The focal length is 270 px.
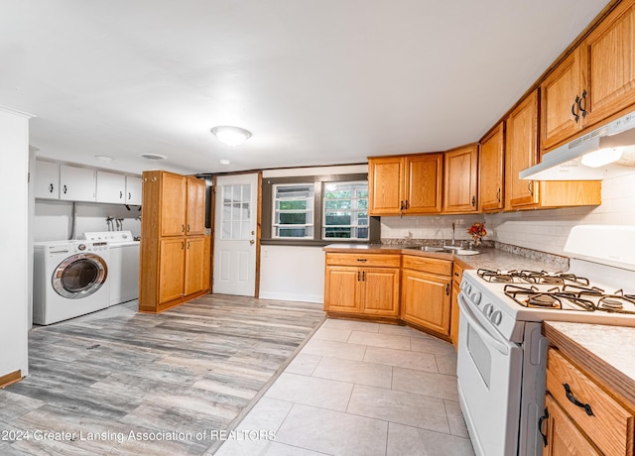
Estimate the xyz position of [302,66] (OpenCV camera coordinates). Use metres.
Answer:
(-0.09, -0.92, 1.54)

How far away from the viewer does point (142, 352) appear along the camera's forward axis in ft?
8.25

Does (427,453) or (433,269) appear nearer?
(427,453)

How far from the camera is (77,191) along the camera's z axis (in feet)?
12.9

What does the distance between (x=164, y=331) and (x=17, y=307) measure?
4.07ft

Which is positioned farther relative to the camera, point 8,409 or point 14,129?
point 14,129

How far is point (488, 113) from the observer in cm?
216

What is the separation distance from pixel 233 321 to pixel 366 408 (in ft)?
6.88

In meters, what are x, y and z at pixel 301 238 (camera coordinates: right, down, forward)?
(-0.26, 0.17, 4.30)

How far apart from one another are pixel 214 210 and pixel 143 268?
146 centimetres

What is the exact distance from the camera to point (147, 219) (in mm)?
3693

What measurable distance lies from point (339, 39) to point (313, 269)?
130 inches

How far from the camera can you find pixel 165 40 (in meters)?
1.32

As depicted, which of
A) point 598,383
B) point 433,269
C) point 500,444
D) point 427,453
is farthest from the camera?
point 433,269

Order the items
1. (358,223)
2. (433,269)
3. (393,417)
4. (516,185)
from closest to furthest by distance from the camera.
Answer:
(393,417) → (516,185) → (433,269) → (358,223)

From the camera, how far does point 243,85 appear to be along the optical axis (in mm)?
1750

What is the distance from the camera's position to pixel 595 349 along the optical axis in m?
0.71

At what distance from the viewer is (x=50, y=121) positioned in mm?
2359

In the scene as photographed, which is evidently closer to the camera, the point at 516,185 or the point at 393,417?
the point at 393,417

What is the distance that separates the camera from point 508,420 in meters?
0.98

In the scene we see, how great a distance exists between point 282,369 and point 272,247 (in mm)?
2359

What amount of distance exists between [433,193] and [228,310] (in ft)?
10.3

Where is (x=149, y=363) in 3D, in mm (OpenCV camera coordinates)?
(-1444, 1163, 2318)
